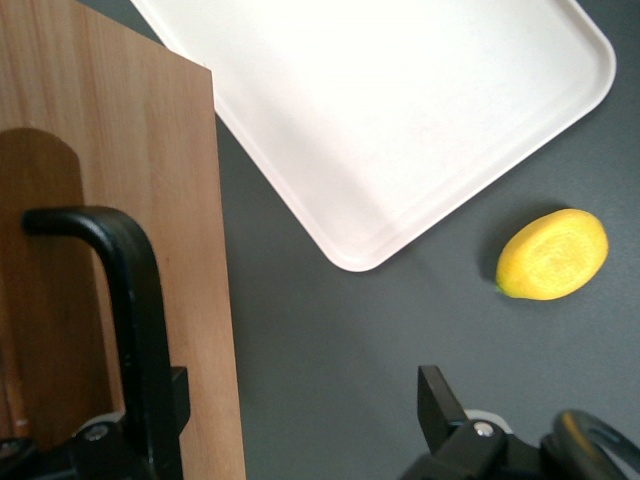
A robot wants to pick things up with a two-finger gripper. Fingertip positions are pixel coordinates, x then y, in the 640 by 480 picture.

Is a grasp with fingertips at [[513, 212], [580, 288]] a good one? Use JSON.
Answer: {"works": true}

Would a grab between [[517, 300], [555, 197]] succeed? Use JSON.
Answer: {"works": true}

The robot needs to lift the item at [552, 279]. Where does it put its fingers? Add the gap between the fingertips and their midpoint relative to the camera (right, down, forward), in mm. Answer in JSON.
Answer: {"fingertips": [[495, 225], [602, 269]], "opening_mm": 89, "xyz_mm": [182, 6, 311]}

